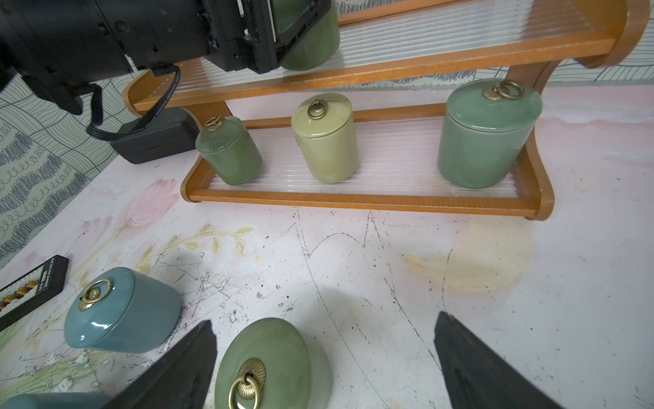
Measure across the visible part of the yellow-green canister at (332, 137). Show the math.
Physical span ~ 7.6 cm
Edge pixels: (297, 142), (356, 134)
Span in pixels = sqrt((356 - 297)**2 + (142 - 134)**2) = 60 px
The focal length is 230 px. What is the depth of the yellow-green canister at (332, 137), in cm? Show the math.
Depth = focal length * physical span / span in pixels = 230 * 7.6 / 60 = 29.1 cm
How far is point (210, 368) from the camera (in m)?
0.093
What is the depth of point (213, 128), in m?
0.325
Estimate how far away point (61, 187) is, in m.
0.528
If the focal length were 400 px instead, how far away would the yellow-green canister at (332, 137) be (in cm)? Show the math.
Depth = focal length * physical span / span in pixels = 400 * 7.6 / 60 = 50.7 cm
